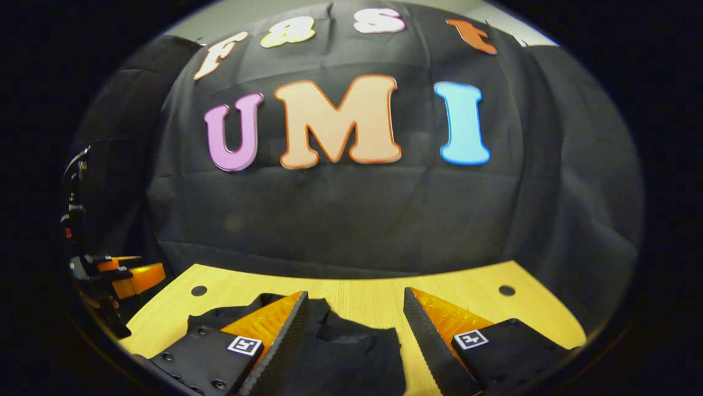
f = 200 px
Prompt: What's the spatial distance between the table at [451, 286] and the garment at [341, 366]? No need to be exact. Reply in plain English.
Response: approx 35 centimetres

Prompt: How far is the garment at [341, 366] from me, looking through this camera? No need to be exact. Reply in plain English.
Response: That's 21 centimetres.

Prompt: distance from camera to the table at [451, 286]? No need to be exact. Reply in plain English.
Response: 42 centimetres, roughly.

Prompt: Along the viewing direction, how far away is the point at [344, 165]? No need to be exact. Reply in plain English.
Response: It's 57 centimetres away.

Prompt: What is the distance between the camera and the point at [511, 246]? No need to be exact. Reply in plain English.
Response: The camera is 51 centimetres from the point at [511, 246].

